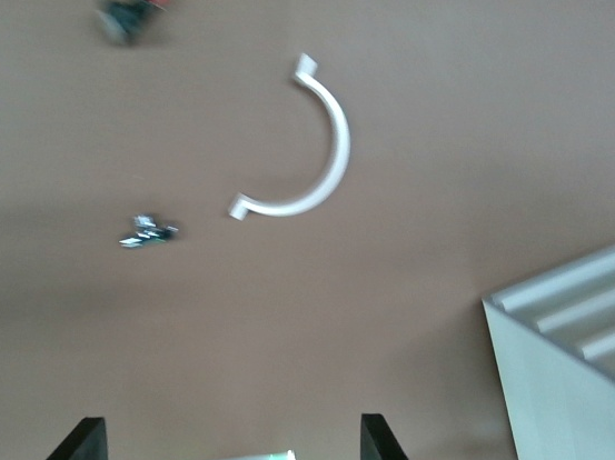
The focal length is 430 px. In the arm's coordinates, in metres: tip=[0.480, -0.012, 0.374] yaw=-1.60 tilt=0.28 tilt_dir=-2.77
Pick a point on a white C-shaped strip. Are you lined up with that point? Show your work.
White C-shaped strip: at (307, 201)
Where the gripper would land: (217, 208)
Offset right in the image ≈ 0.106 m
Offset up in the image ≈ 0.007 m
Image right, in the arm's axes = (cos(yaw), sin(yaw)) = (cos(-1.60), sin(-1.60)) = (-0.029, -1.000)
Image up, in the arm's axes = (-sin(yaw), cos(yaw)) = (1.000, -0.029)
Move = offset right * image right + offset up * image up = 0.106 * (-0.029, -1.000) + 0.007 * (1.000, -0.029) = (0.004, -0.106) m
New position = tip + move = (0.480, -0.012) + (0.004, -0.106) = (0.484, -0.118) m
Distance to move = sqrt(0.004^2 + (-0.106)^2) = 0.106 m
Lined up (within 0.02 m)? 0.106 >= 0.02, so no
